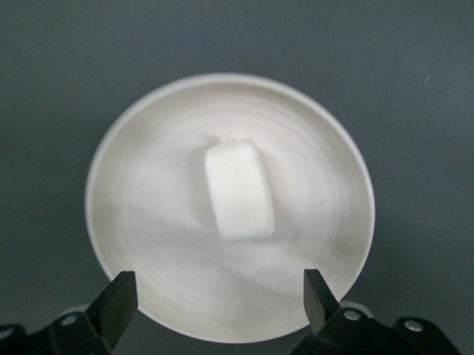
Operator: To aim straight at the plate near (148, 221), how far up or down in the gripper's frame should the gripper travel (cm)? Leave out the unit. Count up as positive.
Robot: 2.5
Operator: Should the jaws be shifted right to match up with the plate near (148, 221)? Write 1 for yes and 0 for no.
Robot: 0
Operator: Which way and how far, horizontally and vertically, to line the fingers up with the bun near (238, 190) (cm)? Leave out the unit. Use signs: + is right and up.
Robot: [1.0, 5.1]
